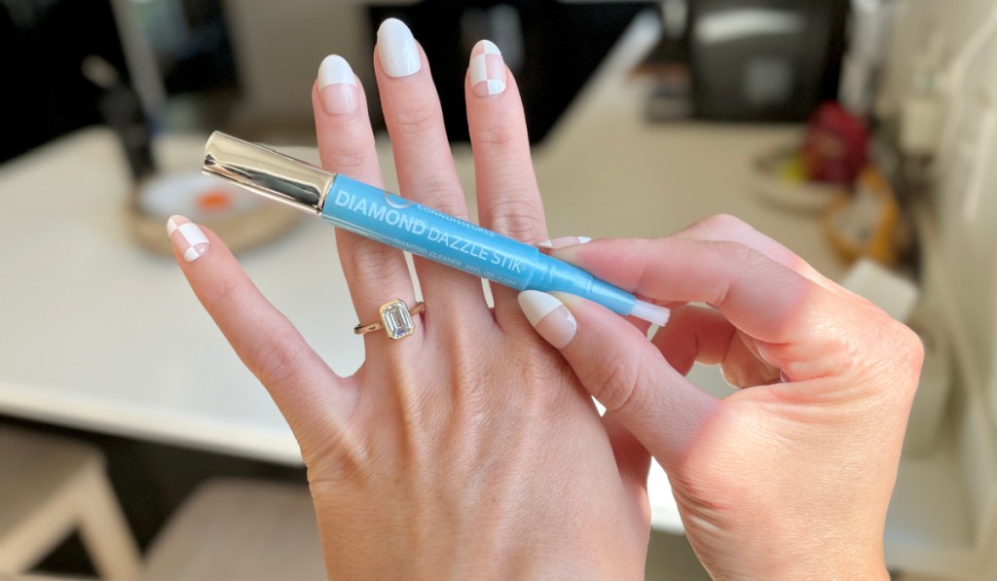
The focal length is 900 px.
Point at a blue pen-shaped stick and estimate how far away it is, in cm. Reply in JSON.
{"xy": [412, 223], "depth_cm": 23.8}
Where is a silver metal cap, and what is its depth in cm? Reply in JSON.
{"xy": [267, 171], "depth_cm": 23.4}
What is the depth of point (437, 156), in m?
0.269
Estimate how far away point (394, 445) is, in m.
0.248
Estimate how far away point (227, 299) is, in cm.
24.9
